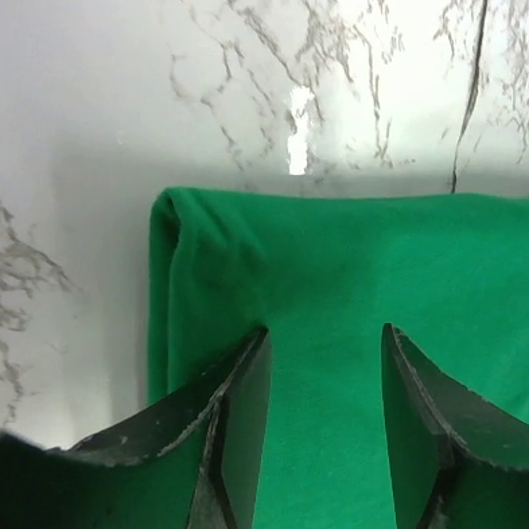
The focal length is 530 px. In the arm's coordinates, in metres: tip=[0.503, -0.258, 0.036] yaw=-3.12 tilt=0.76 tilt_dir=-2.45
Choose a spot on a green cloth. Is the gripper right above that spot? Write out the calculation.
Green cloth: at (471, 272)
Going straight down, the gripper lands at: (300, 324)
Gap right in the picture ≈ 0.077 m
Gap up in the picture ≈ -0.004 m
Picture right, in the arm's axes = (cos(yaw), sin(yaw)) = (cos(-3.12), sin(-3.12)) = (-1.000, -0.022)
Picture up, in the arm's axes = (-sin(yaw), cos(yaw)) = (0.022, -1.000)
Move = gap right * picture right + gap up * picture up = 0.077 * (-1.000, -0.022) + (-0.004) * (0.022, -1.000) = (-0.077, 0.002) m
Target = tip + move = (0.503, -0.258) + (-0.077, 0.002) = (0.426, -0.256) m
Distance to move = sqrt((-0.077)^2 + 0.002^2) = 0.077 m
Lined up (within 0.02 m)? 0.077 >= 0.02, so no
